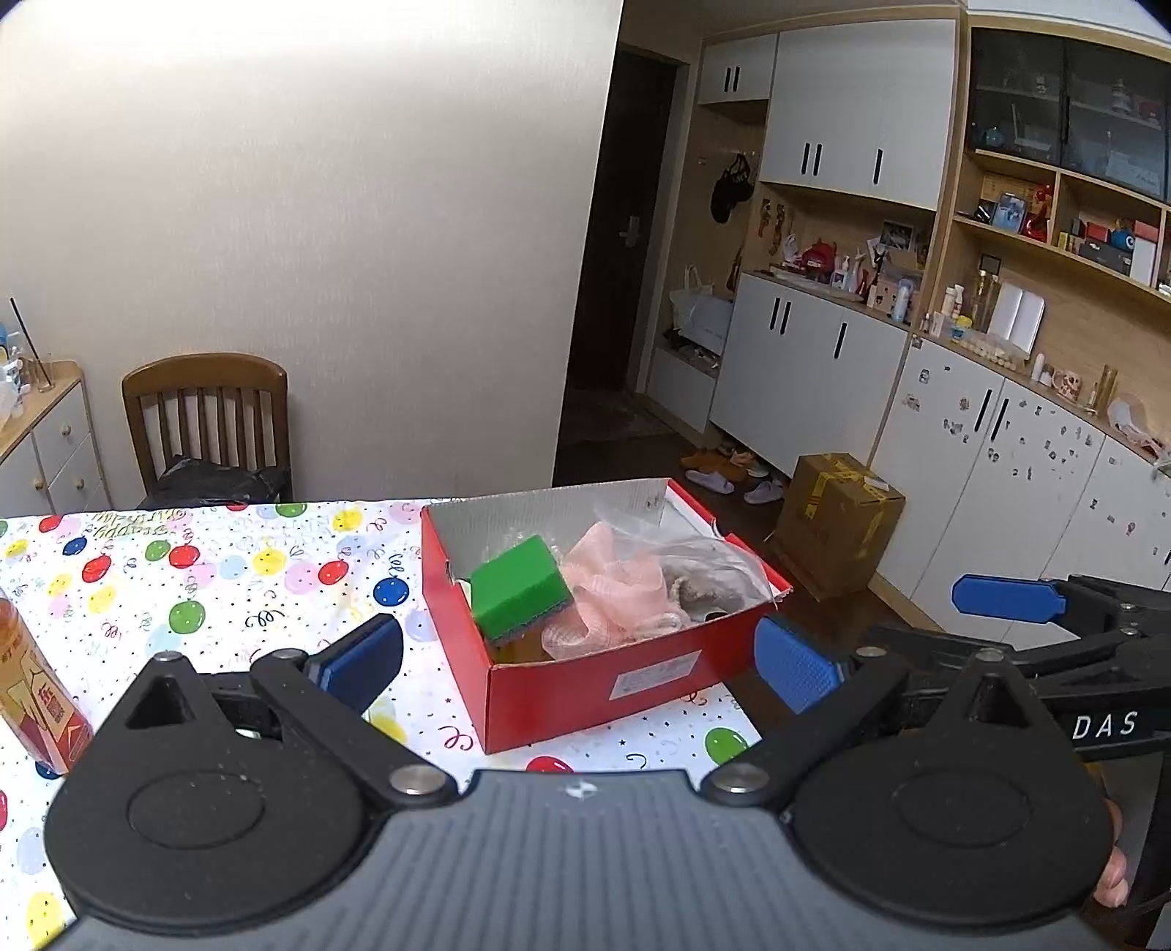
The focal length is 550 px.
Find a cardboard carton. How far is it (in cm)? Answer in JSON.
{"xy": [835, 520], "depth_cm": 175.6}
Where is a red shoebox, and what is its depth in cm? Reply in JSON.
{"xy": [630, 681], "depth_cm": 41.1}
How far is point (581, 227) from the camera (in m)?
1.281
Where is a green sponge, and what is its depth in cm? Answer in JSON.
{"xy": [520, 589], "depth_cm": 37.5}
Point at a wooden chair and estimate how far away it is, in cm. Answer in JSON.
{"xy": [209, 432], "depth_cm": 111.2}
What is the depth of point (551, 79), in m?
1.046
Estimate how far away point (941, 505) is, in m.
1.614
